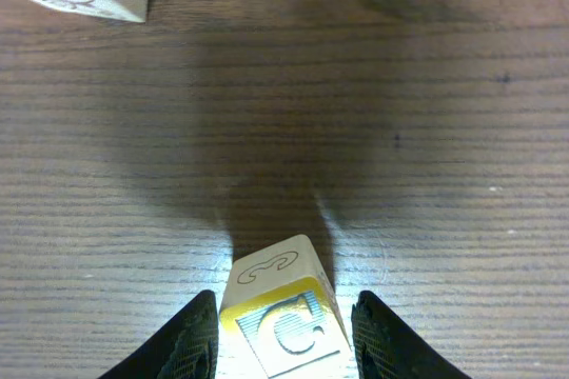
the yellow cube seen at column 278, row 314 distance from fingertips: 0.4 centimetres
